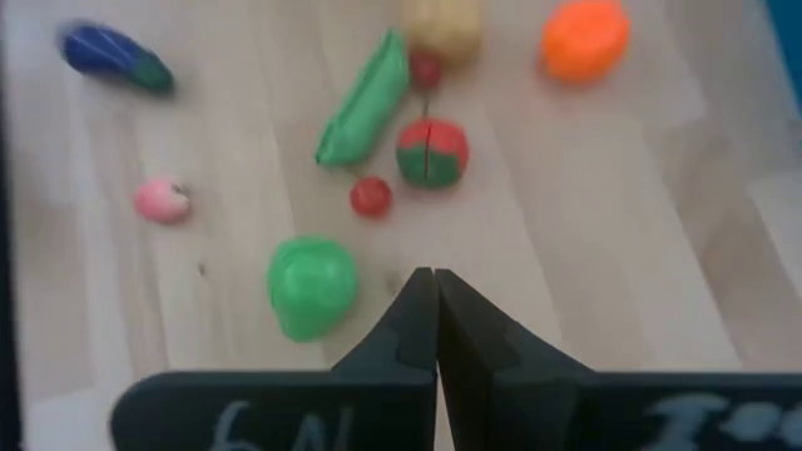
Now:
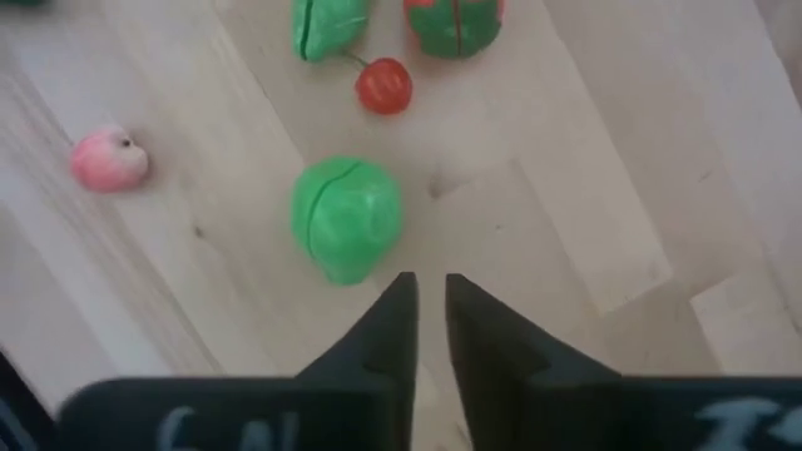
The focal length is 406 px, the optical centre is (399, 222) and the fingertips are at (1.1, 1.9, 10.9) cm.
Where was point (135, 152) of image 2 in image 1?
[181, 197]
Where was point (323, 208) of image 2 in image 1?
[294, 268]
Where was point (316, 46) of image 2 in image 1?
[328, 156]
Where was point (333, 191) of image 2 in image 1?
[305, 256]
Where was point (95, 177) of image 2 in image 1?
[147, 208]
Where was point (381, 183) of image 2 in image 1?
[342, 261]
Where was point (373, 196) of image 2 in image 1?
[333, 268]
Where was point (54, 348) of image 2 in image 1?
[56, 338]
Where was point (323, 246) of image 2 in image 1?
[283, 296]
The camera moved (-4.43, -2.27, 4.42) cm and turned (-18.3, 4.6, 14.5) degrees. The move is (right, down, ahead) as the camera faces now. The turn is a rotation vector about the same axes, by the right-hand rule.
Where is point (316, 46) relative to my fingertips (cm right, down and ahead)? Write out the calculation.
Match in image 1: (328, 156)
Lens distortion: small
Without the rotation = (328, 156) rotated by (18.3, -4.6, -14.5) degrees = (251, 37)
Disparity in x = 251 - 316 = -65 px
Pixels from centre = 251 - 399 = -148 px
Depth = (focal length * move right - pixels from centre * move ahead) / disparity = (406 * (-4.43) - (-148) * 4.42) / (-65) = (-1798.58 - (-654.16)) / (-65) = -1144.42 / (-65) = 17.6 cm
Right of the camera = (x - centre x) * depth / focal length = (316 - 399) * 17.6 / 406 = -3.6 cm
Down from the camera = (y - centre y) * depth / focal length = (46 - 222) * 17.6 / 406 = -7.6 cm
From the fingertips = (right, down, depth) - fingertips = (-3.6, -7.6, 17.6) - (1.1, 1.9, 10.9) = (-4.7, -9.5, 6.7) cm
Is that point where the fingertips would close? no
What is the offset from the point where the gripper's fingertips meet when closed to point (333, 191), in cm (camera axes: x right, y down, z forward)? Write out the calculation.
Match in image 1: (305, 256)
Lens distortion: small
Without the rotation = (305, 256) rotated by (18.3, -4.6, -14.5) degrees = (264, 153)
Disparity in x = 264 - 333 = -69 px
Pixels from centre = 264 - 399 = -135 px
Depth = (focal length * move right - pixels from centre * move ahead) / disparity = (406 * (-4.43) - (-135) * 4.42) / (-69) = (-1798.58 - (-596.7)) / (-69) = -1201.88 / (-69) = 17.4 cm
Right of the camera = (x - centre x) * depth / focal length = (333 - 399) * 17.4 / 406 = -2.8 cm
Down from the camera = (y - centre y) * depth / focal length = (191 - 222) * 17.4 / 406 = -1.3 cm
From the fingertips = (right, down, depth) - fingertips = (-2.8, -1.3, 17.4) - (1.1, 1.9, 10.9) = (-3.9, -3.2, 6.5) cm
Is that point where the fingertips would close? no
